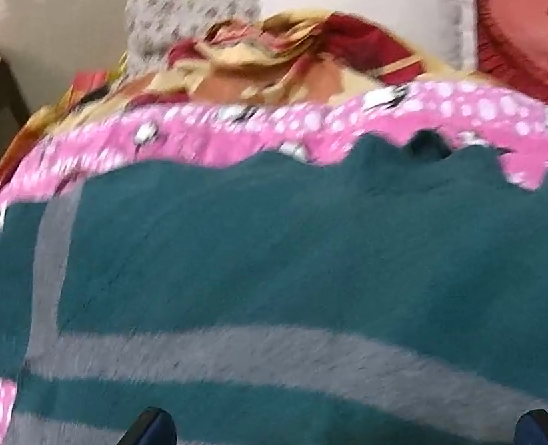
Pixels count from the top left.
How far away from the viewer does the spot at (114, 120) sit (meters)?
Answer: 0.533 m
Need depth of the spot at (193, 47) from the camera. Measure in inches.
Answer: 28.0 in
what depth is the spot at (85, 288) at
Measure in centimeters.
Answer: 24.8 cm
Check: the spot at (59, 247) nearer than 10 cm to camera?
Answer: no
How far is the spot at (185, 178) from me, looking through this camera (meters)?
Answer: 0.280 m
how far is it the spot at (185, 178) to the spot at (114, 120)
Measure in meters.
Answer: 0.323 m
